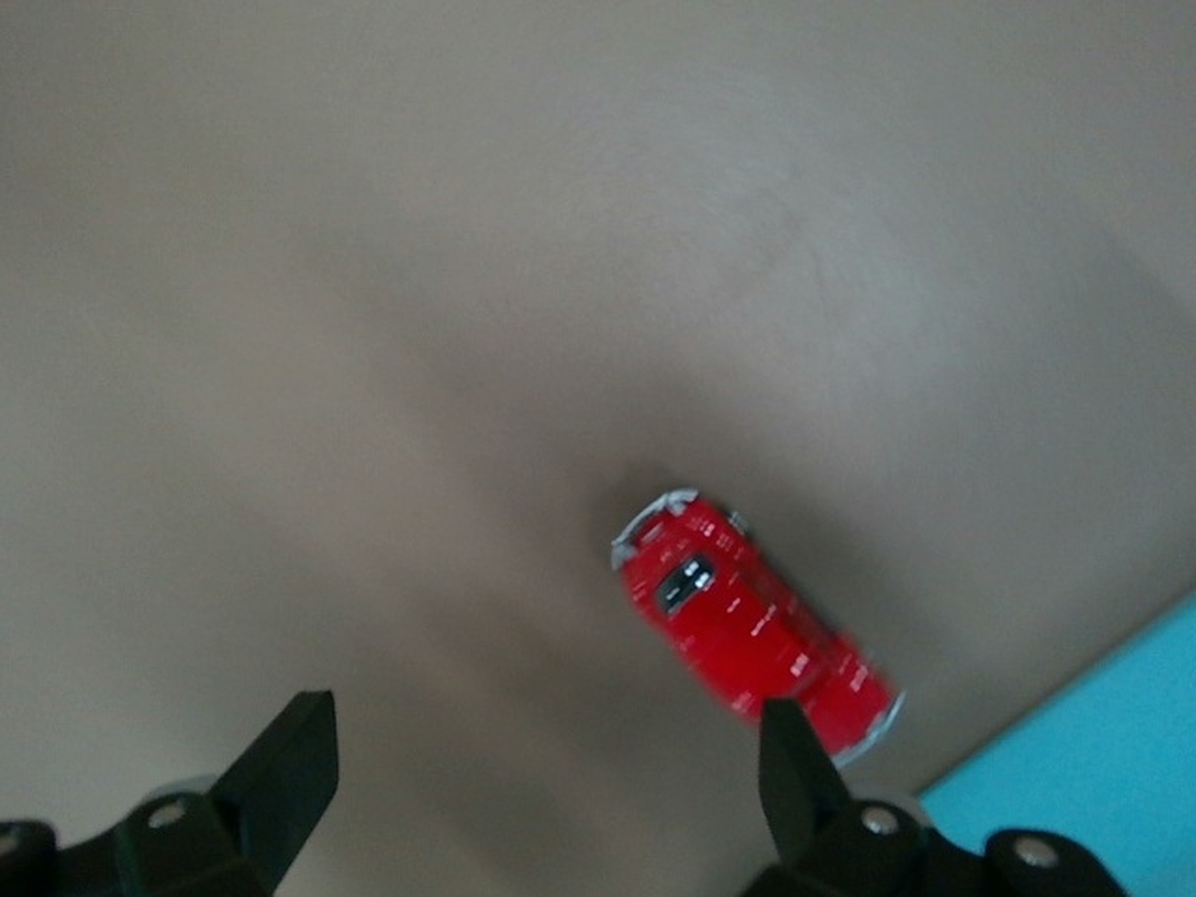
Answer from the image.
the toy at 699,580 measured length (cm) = 10.7
